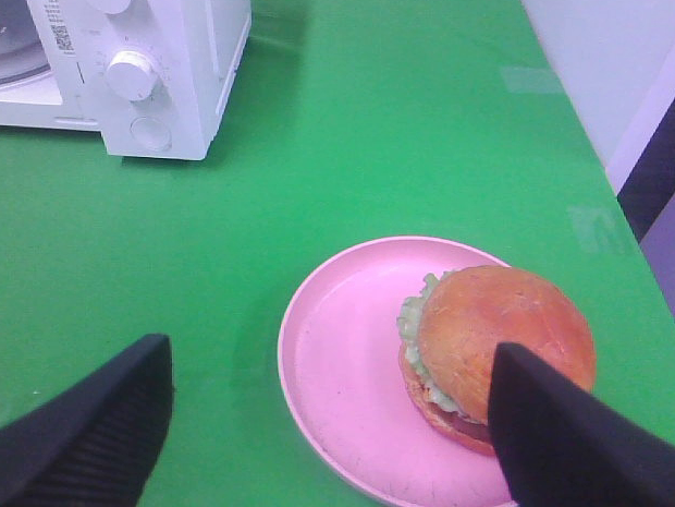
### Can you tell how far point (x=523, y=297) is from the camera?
Looks like 29.8 cm.

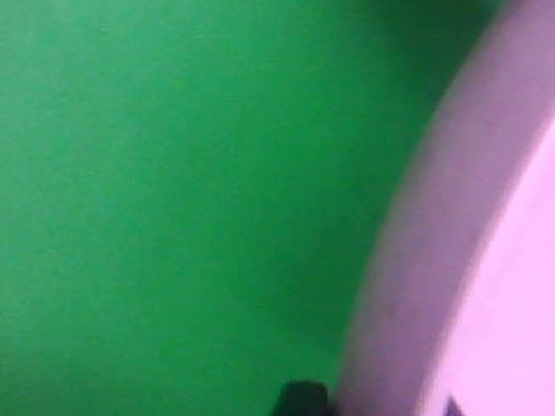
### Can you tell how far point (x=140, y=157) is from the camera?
Looks like 22.0 cm.

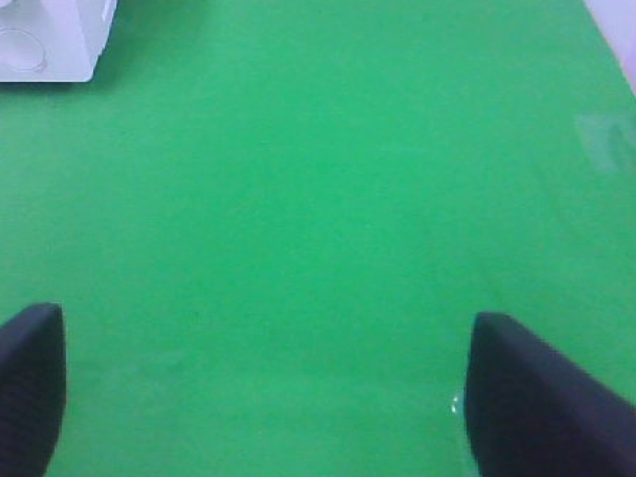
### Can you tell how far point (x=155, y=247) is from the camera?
Looks like 42.5 cm.

